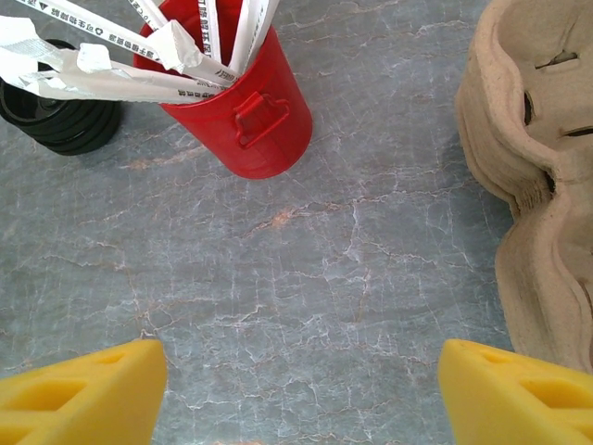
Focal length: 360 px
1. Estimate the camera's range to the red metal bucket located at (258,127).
243 millimetres.
